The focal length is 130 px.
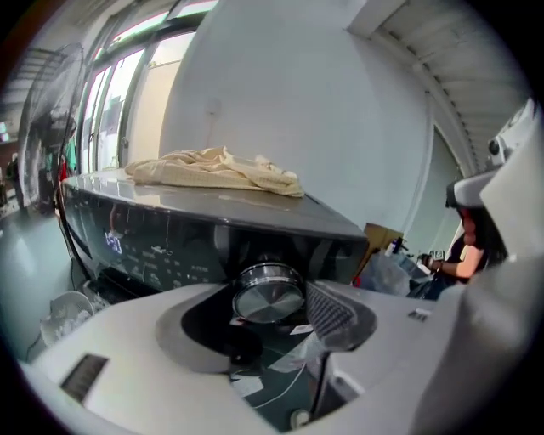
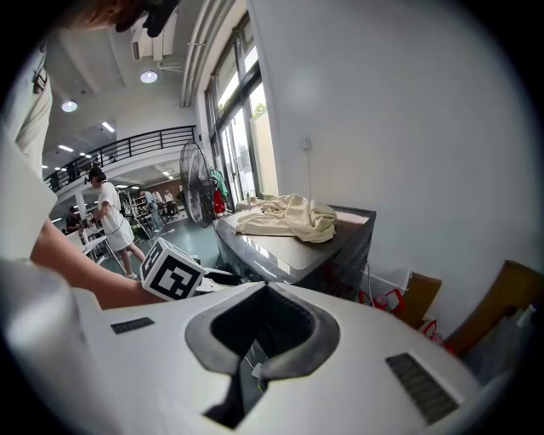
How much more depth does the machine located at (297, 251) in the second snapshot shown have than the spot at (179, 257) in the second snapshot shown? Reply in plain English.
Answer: By about 5.7 in.
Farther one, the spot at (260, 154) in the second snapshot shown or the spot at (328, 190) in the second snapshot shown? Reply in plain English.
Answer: Probably the spot at (260, 154) in the second snapshot shown.
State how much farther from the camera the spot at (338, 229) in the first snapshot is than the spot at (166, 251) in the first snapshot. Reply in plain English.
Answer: I'd say 1.2 in.
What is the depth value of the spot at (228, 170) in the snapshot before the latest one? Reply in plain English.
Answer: The camera is 10.0 in from the spot at (228, 170) in the snapshot before the latest one.
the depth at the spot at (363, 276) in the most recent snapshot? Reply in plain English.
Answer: Somewhere near 20.2 in.
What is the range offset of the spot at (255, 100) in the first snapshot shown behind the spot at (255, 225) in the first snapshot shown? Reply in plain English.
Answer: My estimate is 21.1 in.
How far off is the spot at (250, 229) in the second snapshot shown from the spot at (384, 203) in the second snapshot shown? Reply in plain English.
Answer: It comes to 28.5 in.
